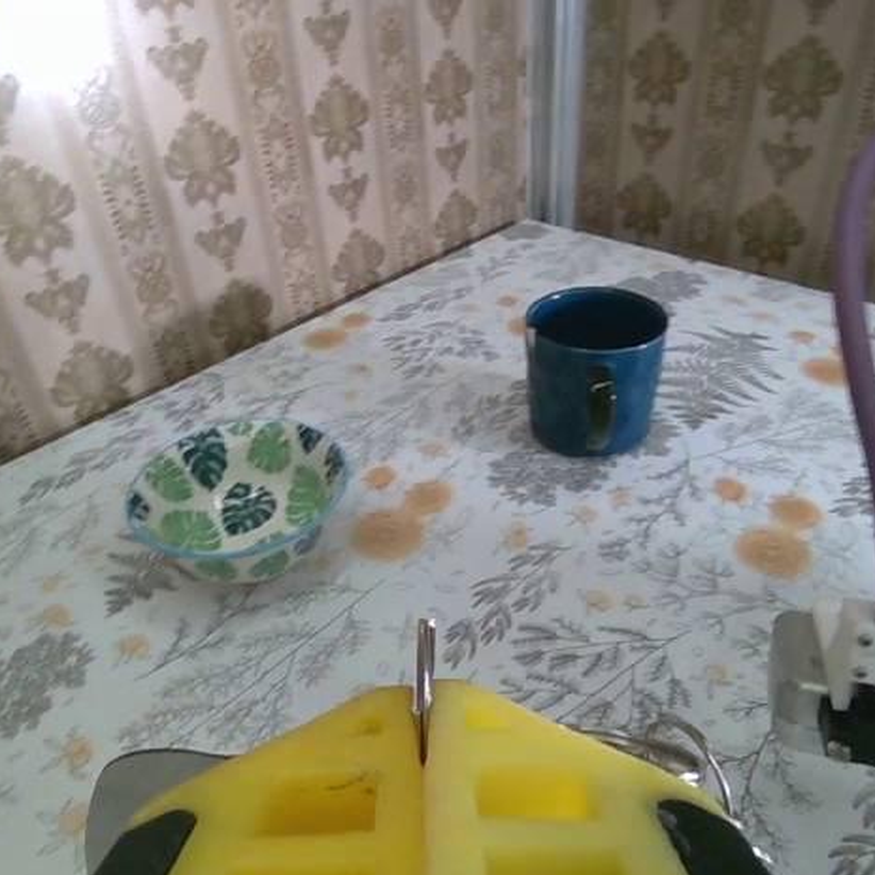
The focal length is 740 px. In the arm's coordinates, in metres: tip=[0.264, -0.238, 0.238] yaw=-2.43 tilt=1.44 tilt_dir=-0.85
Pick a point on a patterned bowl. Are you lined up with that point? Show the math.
Patterned bowl: pixel (236, 498)
Spot straight below the gripper: below the image
Gap right in the image ≈ -0.129 m
Gap up in the image ≈ 0.308 m
Image right, in the arm's axes = (cos(yaw), sin(yaw)) = (cos(-2.43), sin(-2.43)) = (-0.757, -0.653)
Image up, in the arm's axes = (-sin(yaw), cos(yaw)) = (0.653, -0.757)
Move = gap right * image right + gap up * image up = -0.129 * (-0.757, -0.653) + 0.308 * (0.653, -0.757) = (0.299, -0.149) m
Goal = tip + move = (0.264, -0.238) + (0.299, -0.149) = (0.563, -0.387) m
Length of the move = sqrt(0.299^2 + (-0.149)^2) = 0.334 m
Lined up (within 0.02 m)? 0.334 >= 0.02, so no
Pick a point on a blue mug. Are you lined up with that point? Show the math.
Blue mug: pixel (596, 404)
Spot straight below the gripper: below the image
Gap right in the image ≈ 0.091 m
Gap up in the image ≈ 0.308 m
Image right, in the arm's axes = (cos(yaw), sin(yaw)) = (cos(-2.43), sin(-2.43)) = (-0.757, -0.653)
Image up, in the arm's axes = (-sin(yaw), cos(yaw)) = (0.653, -0.757)
Move = gap right * image right + gap up * image up = 0.091 * (-0.757, -0.653) + 0.308 * (0.653, -0.757) = (0.132, -0.293) m
Goal = tip + move = (0.264, -0.238) + (0.132, -0.293) = (0.396, -0.531) m
Length of the move = sqrt(0.132^2 + (-0.293)^2) = 0.321 m
Lined up (within 0.02 m)? 0.321 >= 0.02, so no
